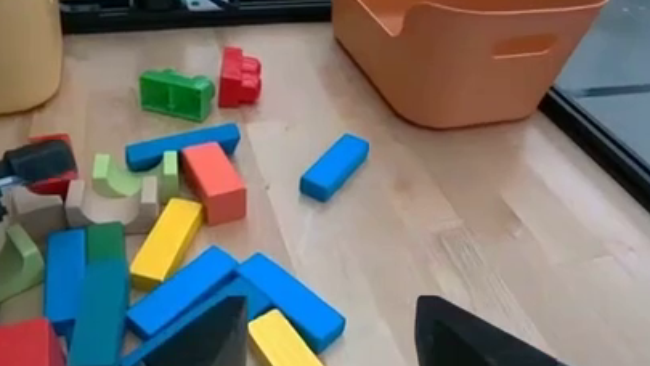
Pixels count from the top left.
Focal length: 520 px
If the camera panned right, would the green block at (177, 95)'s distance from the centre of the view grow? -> yes
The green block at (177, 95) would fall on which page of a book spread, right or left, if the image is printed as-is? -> left
